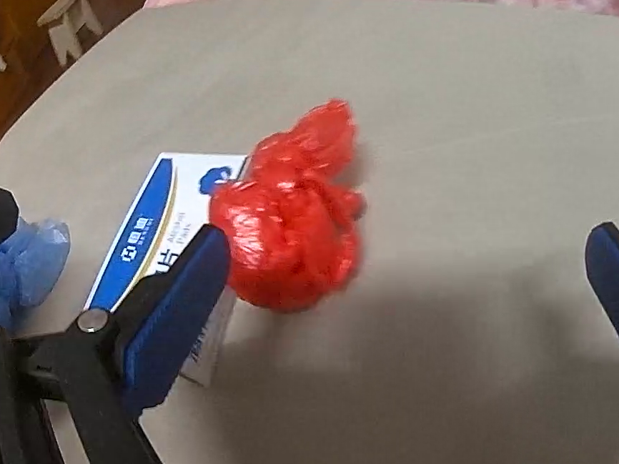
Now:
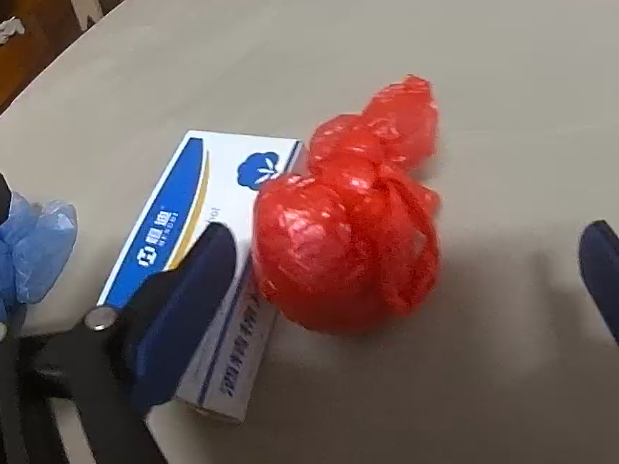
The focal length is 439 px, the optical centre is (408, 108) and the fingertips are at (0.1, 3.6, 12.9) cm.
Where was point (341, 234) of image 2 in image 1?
[273, 224]
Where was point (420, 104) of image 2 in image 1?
[339, 120]
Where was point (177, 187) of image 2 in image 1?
[152, 198]
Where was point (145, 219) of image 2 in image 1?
[126, 225]
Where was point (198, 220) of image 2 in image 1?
[169, 223]
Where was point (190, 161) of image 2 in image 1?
[162, 177]
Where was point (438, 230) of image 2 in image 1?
[367, 227]
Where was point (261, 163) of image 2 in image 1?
[218, 175]
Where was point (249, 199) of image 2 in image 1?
[206, 202]
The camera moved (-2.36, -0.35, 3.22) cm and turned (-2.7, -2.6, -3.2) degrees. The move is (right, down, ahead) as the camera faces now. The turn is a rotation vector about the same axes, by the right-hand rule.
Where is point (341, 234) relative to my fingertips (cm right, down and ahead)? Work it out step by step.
Match in image 1: (273, 224)
Lens distortion: too large to triangulate
Depth by eye ≈ 11.3 cm
Right of the camera ≈ -1.8 cm
Down from the camera ≈ 3.4 cm
Offset = (right, down, depth) - fingertips = (-1.8, 3.4, 11.3) - (0.1, 3.6, 12.9) = (-1.9, -0.2, -1.6) cm
Between the fingers? yes
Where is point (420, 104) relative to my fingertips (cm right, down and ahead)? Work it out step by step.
Match in image 1: (339, 120)
Lens distortion: small
Corrected for the turn = (339, 120) rotated by (2.7, 2.6, 3.2) degrees = (359, 96)
Parallax in x = 359 - 420 = -61 px
Pixels from centre = 359 - 408 = -49 px
Depth = (focal length · move right - pixels from centre · move ahead) / parallax = (439 · (-2.36) - (-49) · 3.22) / (-61) = (-1036.04 - (-157.78)) / (-61) = -878.26 / (-61) = 14.4 cm
Right of the camera = (x - centre x) · depth / focal length = (420 - 408) · 14.4 / 439 = 0.4 cm
Down from the camera = (y - centre y) · depth / focal length = (104 - 108) · 14.4 / 439 = -0.1 cm
Offset = (right, down, depth) - fingertips = (0.4, -0.1, 14.4) - (0.1, 3.6, 12.9) = (0.3, -3.7, 1.5) cm
Between the fingers? no
